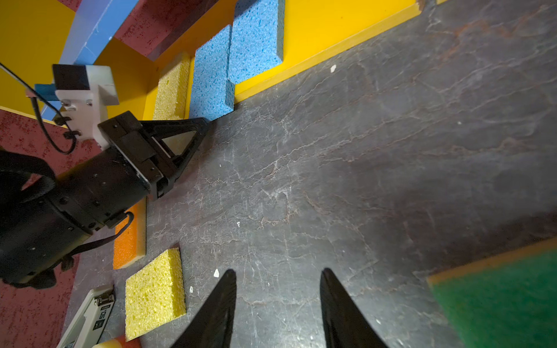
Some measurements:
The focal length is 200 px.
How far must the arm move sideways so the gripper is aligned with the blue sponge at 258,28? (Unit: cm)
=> left: 2.1 cm
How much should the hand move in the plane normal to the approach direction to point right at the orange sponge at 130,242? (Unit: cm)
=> left: 23.2 cm and down: 14.8 cm
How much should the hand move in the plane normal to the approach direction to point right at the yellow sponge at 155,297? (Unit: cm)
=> left: 15.4 cm and down: 16.1 cm
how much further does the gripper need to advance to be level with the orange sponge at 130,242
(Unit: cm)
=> 16.7 cm
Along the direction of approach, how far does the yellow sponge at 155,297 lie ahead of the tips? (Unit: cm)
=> 9.2 cm
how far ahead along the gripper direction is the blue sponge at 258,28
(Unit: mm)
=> 215 mm
